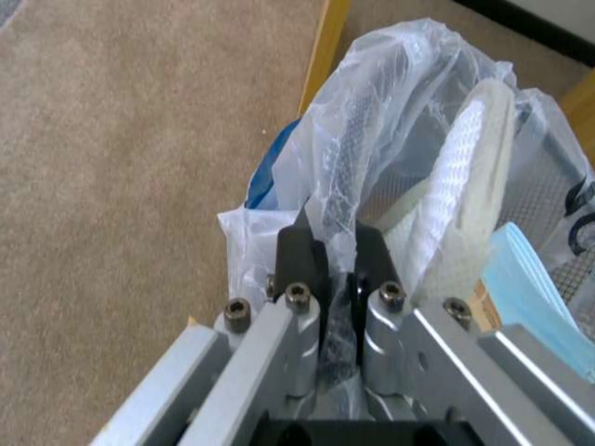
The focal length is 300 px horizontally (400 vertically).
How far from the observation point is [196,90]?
1.910ft

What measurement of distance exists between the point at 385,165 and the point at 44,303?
1.578ft

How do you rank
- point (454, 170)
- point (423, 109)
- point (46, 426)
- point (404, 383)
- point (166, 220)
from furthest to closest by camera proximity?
point (166, 220)
point (46, 426)
point (423, 109)
point (454, 170)
point (404, 383)

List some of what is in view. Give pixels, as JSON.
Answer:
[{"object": "blue mask", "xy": [527, 285]}, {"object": "white slipper", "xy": [462, 199]}]

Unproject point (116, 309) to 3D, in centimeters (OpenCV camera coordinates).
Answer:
(-25.5, 9.0, 42.5)

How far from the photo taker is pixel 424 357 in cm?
8.2

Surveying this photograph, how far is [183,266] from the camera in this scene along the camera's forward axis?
1.524ft

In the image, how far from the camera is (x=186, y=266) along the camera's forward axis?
466 millimetres

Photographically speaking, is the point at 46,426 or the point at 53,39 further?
the point at 53,39

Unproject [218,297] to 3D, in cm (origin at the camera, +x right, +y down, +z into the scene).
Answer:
(-11.9, 8.3, 46.0)

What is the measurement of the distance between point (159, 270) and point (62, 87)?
1.046 feet

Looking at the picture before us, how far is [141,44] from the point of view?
59.1 cm

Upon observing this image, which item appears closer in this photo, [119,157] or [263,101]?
[119,157]

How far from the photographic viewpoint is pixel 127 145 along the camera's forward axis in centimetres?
51.3

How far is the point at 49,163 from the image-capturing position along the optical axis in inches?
18.77

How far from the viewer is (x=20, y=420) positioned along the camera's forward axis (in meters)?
0.368

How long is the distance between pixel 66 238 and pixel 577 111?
110.5cm
